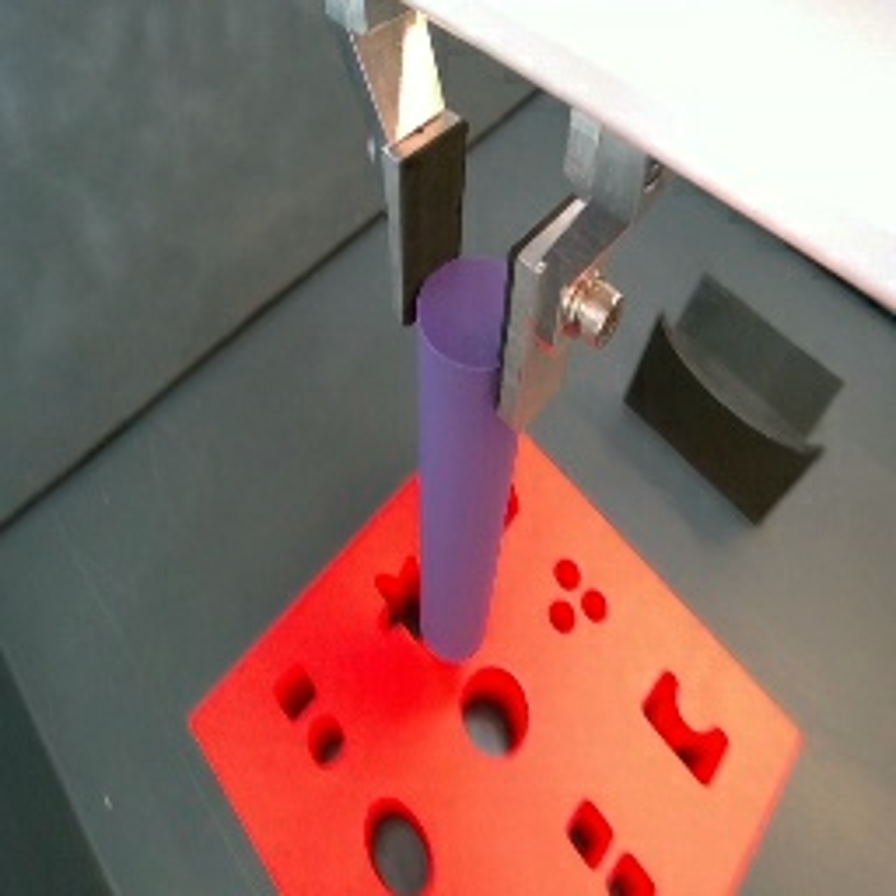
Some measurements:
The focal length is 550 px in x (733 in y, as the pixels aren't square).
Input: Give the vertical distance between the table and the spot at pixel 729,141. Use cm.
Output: 30.6 cm
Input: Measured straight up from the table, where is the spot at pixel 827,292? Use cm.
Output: 0.0 cm
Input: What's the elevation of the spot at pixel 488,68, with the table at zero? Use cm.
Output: 4.1 cm
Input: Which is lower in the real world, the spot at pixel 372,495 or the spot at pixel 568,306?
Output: The spot at pixel 372,495
